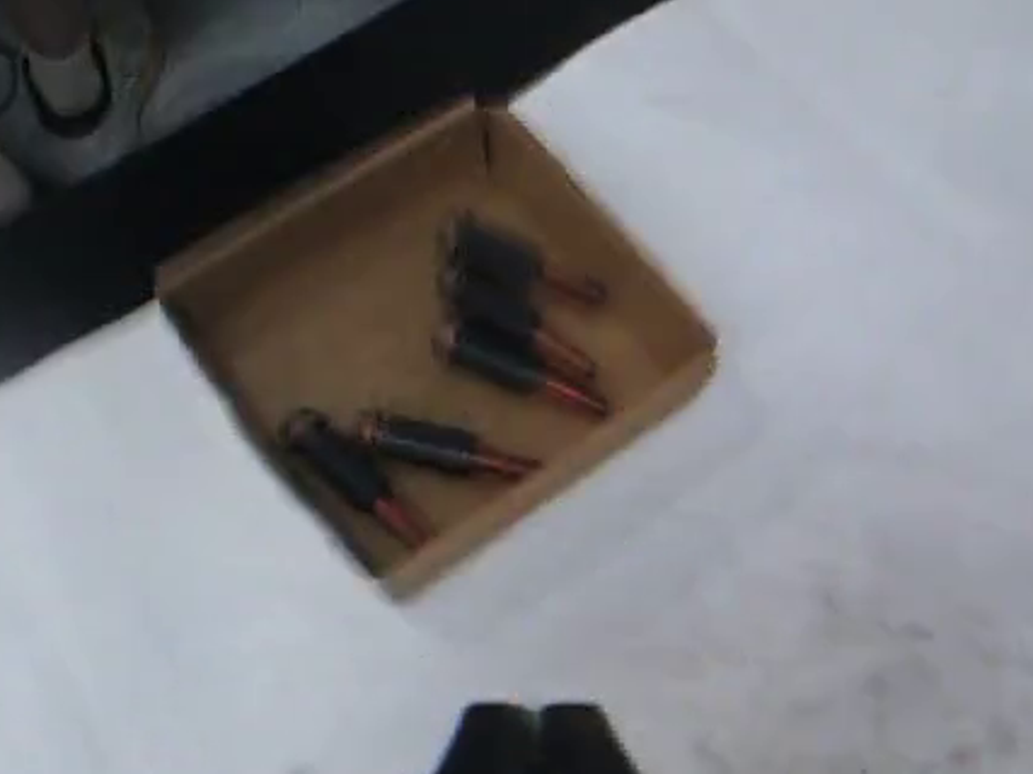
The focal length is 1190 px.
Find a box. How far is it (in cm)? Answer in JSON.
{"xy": [318, 318], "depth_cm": 48.8}
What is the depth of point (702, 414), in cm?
47.2
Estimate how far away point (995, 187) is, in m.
0.505
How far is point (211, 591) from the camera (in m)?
0.450
